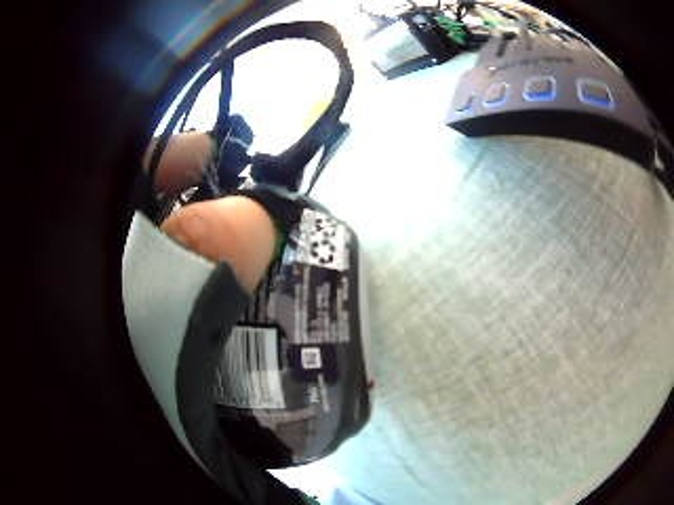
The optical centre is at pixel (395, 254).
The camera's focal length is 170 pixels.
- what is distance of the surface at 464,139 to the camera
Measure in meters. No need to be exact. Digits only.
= 0.07
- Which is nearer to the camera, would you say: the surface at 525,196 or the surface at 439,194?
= surface at 525,196
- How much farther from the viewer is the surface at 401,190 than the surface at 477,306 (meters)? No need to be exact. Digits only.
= 0.04
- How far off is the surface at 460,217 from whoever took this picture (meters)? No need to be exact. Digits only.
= 0.07
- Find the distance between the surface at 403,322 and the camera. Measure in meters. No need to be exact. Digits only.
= 0.08
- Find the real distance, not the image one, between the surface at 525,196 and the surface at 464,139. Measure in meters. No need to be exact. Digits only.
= 0.04
